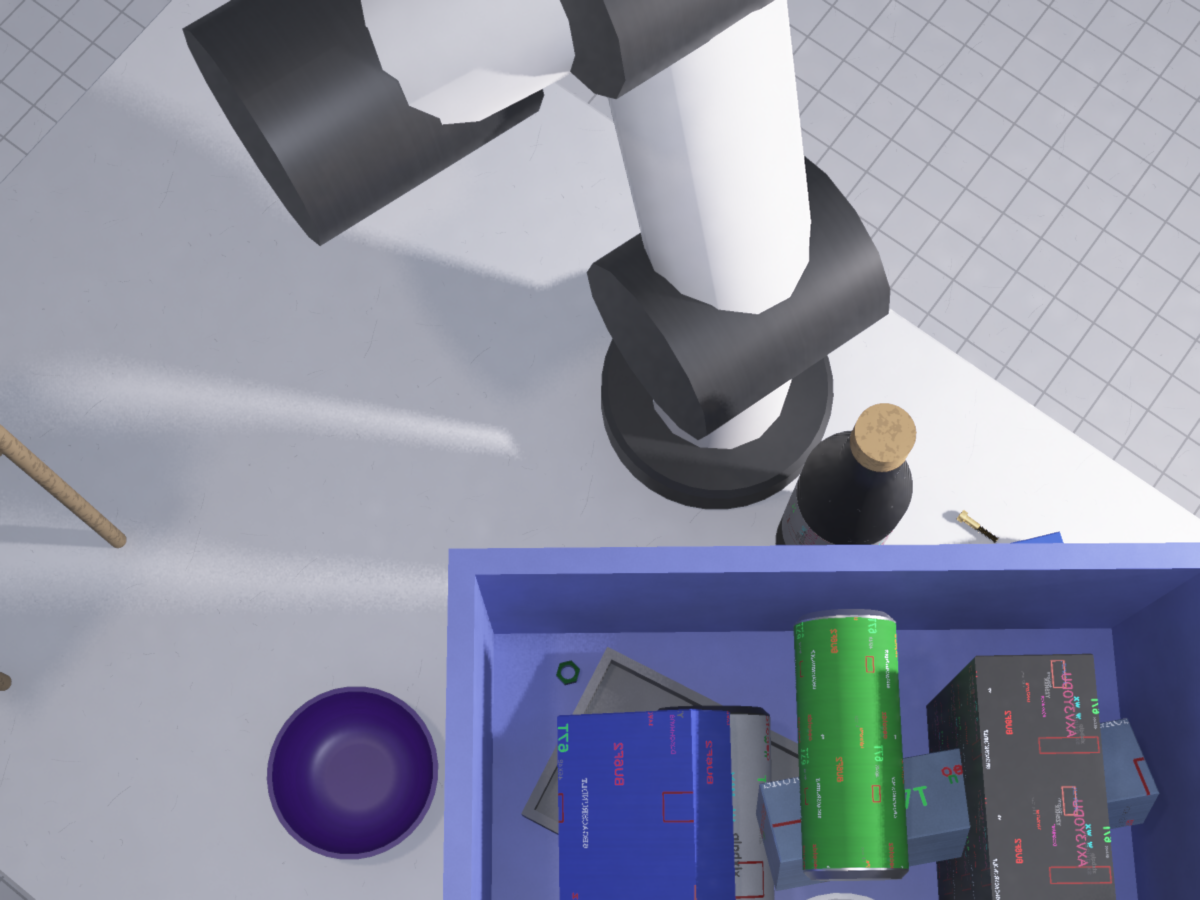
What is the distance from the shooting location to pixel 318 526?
104.3 centimetres

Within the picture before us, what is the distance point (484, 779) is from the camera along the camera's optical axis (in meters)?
0.922

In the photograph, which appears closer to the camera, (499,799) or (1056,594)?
(1056,594)

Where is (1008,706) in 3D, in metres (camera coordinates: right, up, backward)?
(0.201, -0.126, -0.835)

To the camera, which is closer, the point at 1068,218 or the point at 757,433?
the point at 757,433

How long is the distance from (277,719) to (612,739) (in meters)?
0.229

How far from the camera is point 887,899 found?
977 mm

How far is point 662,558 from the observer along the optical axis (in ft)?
2.832

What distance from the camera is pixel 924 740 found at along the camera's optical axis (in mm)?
1003

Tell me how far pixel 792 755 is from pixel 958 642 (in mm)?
123

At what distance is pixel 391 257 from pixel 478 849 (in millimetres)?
405

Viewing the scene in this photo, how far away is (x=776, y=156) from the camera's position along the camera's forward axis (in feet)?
2.486

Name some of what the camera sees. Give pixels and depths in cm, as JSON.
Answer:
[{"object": "bowl", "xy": [352, 772], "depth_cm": 99.6}, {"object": "bottle", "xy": [853, 483], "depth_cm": 86.1}]

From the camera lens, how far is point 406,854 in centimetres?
98.7

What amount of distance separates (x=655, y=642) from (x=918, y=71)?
1.160 metres

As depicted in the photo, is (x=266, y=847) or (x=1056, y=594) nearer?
(x=1056, y=594)

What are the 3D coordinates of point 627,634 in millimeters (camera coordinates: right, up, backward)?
(17, -111, -1021)

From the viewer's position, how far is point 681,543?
3.412ft
